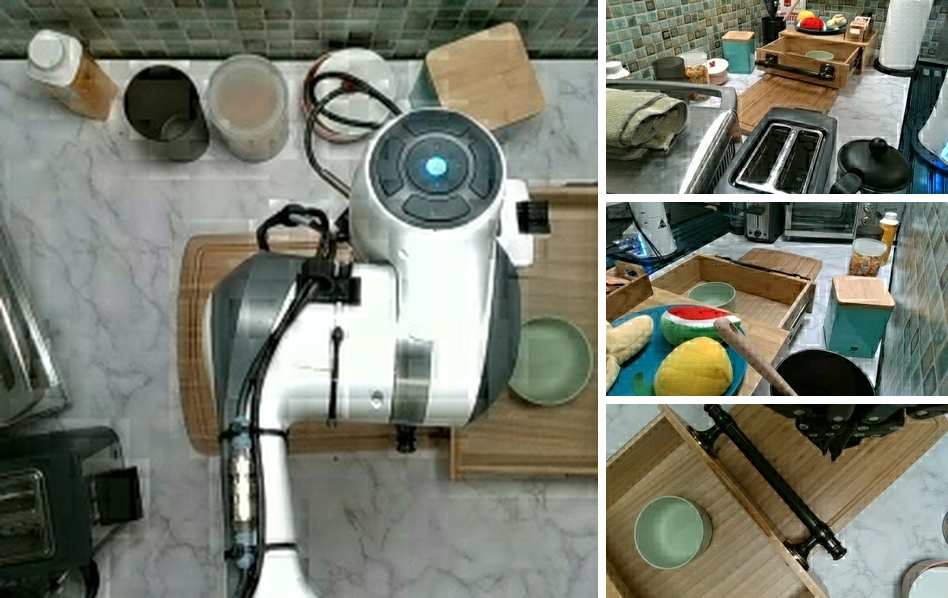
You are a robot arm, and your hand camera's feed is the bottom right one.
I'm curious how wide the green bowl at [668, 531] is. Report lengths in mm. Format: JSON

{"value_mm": 116}

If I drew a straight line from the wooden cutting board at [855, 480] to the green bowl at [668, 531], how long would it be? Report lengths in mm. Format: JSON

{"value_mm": 337}

